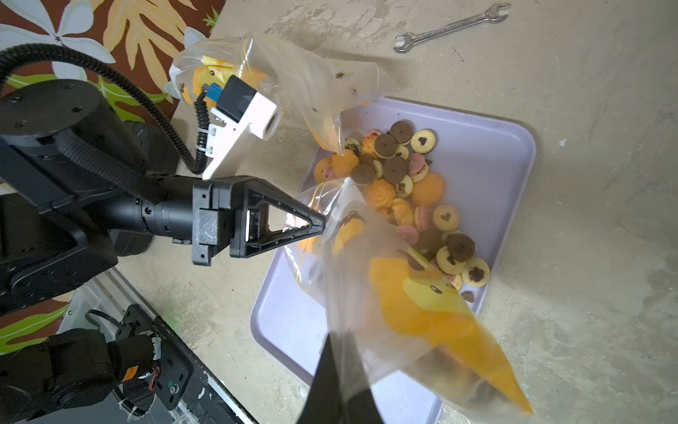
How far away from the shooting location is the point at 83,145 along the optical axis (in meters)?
0.151

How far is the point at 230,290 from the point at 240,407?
0.159 metres

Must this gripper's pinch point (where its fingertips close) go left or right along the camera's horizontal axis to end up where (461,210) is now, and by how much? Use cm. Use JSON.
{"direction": "right", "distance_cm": 15.1}

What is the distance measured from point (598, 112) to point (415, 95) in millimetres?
202

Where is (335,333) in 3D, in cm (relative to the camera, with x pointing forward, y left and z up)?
(8.5, 0.0, -4.0)

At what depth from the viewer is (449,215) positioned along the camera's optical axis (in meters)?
0.283

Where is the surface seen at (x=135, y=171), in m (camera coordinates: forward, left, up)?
(0.184, 0.157, 0.028)

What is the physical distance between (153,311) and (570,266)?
0.645m

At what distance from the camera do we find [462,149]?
0.305 metres

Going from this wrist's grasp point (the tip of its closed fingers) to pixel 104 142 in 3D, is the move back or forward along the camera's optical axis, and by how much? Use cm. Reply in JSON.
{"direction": "forward", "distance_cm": 6.8}

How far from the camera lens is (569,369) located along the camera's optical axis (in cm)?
23.5

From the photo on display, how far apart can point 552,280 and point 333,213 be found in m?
0.242

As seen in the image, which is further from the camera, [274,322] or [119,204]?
[274,322]

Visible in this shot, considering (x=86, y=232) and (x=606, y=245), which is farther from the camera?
(x=606, y=245)

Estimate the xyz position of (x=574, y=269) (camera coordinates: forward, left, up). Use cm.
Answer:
(24.7, -24.7, -5.6)

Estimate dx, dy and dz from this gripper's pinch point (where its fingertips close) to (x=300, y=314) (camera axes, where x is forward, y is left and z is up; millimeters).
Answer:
(248, 54, -88)

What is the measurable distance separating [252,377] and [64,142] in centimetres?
34.7

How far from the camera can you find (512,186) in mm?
277

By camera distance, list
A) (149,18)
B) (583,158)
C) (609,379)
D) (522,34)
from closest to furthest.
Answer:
(609,379) < (583,158) < (522,34) < (149,18)

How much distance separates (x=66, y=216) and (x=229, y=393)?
1.054 ft

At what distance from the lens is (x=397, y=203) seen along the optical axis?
29.4 cm

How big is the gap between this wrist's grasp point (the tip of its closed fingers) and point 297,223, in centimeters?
15.6

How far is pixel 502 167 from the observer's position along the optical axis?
28.5 centimetres

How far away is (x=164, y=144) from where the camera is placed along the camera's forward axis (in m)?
0.477

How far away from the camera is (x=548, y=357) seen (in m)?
0.242

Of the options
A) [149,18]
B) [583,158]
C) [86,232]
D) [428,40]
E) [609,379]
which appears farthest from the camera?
[149,18]

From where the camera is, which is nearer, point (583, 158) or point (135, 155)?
point (135, 155)
